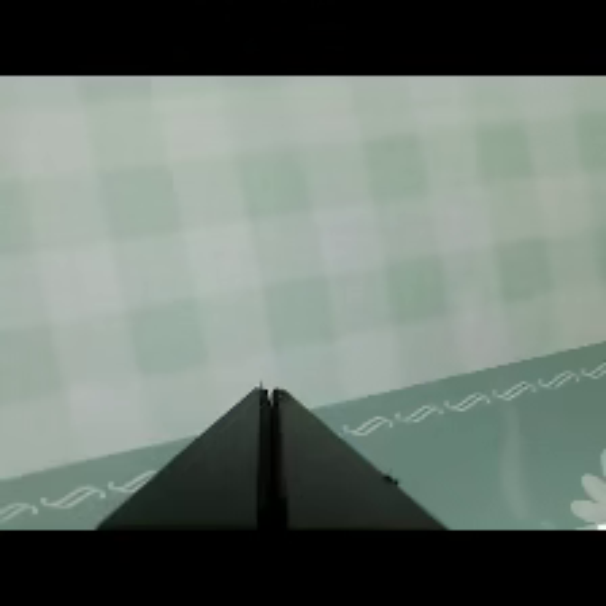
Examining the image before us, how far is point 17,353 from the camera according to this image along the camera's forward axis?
1.120 feet

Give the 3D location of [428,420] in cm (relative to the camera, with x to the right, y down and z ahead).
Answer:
(9.2, 6.7, 40.7)

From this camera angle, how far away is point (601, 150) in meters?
0.447

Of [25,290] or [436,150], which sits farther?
[436,150]

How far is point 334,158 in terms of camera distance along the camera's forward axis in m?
0.394

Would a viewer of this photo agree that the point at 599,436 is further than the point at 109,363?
Yes

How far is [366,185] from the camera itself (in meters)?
0.399

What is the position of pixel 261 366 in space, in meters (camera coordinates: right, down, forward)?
(-0.012, 0.031, 0.377)

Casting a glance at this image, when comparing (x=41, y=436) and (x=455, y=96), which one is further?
(x=455, y=96)

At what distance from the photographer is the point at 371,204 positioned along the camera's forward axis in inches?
15.71

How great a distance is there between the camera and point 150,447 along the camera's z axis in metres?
0.360

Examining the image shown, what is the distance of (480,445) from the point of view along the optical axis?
16.44 inches

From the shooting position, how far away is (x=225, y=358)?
0.371m

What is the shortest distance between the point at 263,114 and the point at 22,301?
172mm

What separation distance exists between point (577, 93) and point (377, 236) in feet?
0.597

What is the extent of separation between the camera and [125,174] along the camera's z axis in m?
0.360

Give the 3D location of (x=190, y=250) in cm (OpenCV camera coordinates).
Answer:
(-5.2, -3.6, 36.8)

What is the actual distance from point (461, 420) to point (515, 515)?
76 mm

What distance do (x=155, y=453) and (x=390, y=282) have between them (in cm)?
17.2

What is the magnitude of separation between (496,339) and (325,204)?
0.142 m
